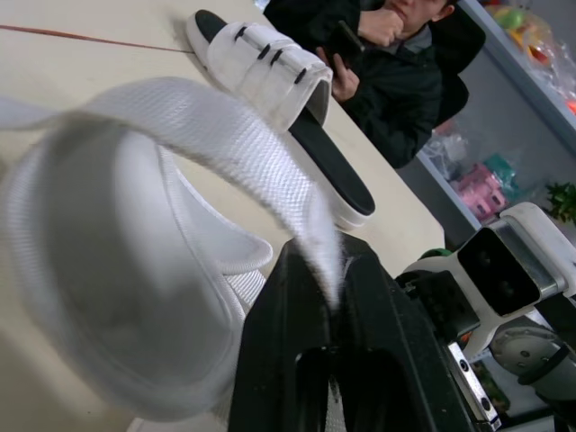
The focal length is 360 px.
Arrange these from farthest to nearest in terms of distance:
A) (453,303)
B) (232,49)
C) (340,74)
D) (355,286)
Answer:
(340,74) → (232,49) → (453,303) → (355,286)

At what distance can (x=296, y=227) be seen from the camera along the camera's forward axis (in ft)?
0.21

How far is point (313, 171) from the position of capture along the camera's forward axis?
0.35 meters

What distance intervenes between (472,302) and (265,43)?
28.1cm

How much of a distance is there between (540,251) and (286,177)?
0.497ft

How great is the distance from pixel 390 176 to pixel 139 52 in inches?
18.73

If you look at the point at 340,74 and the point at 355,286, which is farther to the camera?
the point at 340,74

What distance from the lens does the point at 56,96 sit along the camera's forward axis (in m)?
0.19

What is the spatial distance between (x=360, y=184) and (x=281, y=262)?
0.34 metres

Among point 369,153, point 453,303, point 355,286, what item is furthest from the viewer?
point 369,153

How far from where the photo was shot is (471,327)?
188 mm

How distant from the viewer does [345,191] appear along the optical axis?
348 mm

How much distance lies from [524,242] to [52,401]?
19.6cm

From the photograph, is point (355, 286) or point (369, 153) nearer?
point (355, 286)

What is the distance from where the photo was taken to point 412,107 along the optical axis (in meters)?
1.00

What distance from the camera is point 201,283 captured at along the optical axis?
109 mm

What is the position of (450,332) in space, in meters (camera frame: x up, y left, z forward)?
(-0.059, -0.084, 0.183)

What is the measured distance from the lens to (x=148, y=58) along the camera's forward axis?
11.24 inches

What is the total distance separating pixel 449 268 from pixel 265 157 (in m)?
0.18

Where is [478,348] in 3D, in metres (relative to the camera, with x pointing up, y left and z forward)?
(-0.076, -0.112, 0.206)

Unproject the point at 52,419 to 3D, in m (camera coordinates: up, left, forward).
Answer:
(-0.059, 0.069, 0.104)

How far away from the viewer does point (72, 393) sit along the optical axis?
104mm

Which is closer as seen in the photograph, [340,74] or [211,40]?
[211,40]
